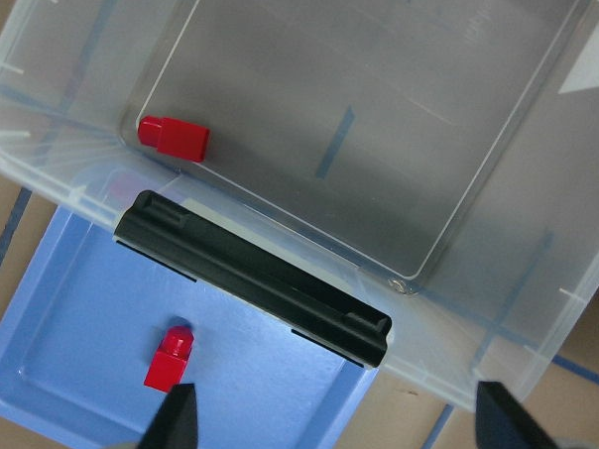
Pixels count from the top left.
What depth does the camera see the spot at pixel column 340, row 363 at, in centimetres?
47.4 cm
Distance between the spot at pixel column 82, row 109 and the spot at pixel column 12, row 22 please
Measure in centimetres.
11.8 cm
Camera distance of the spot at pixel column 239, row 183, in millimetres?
435 mm
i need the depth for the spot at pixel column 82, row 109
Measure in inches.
14.3 in
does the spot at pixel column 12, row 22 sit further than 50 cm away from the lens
no
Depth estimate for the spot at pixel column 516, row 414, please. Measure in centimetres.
12.2 cm
